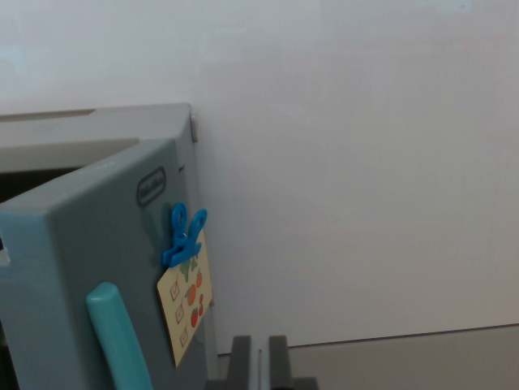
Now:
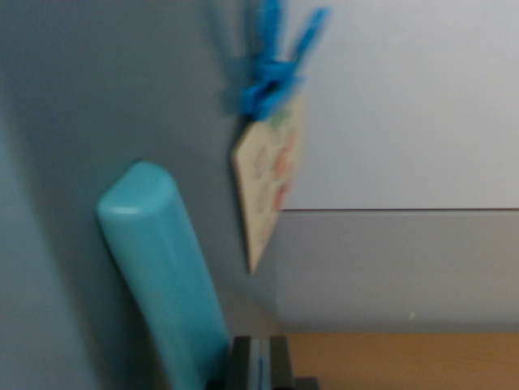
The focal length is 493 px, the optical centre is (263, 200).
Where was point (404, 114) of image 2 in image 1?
[301, 265]
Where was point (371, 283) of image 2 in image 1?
out of view
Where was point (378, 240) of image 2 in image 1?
[304, 366]
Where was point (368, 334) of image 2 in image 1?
out of view
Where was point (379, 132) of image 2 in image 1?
[287, 279]
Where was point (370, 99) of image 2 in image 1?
[275, 256]
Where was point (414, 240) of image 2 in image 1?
[332, 364]
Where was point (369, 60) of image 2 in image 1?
[270, 231]
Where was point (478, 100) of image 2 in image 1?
[348, 252]
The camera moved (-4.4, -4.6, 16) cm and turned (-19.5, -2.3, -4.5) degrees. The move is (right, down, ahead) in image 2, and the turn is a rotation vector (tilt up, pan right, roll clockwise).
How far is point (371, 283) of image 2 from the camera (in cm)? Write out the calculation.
Match in image 1: out of view, so can't triangulate
Depth ≈ 52.0 cm
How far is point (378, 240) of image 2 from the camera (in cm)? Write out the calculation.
Match in image 1: (304, 366)
Lens distortion: small
Corrected for the turn = (304, 366) rotated by (19.5, 2.3, 4.5) degrees = (315, 196)
Shift in x = 315 - 378 = -63 px
Pixels from centre = 315 - 263 = 52 px
Depth = (focal length × move right - pixels from centre × move ahead) / shift = (493 × (-4.4) - 52 × 16) / (-63) = (-2169.2 - 832) / (-63) = -3001.2 / (-63) = 47.6 cm
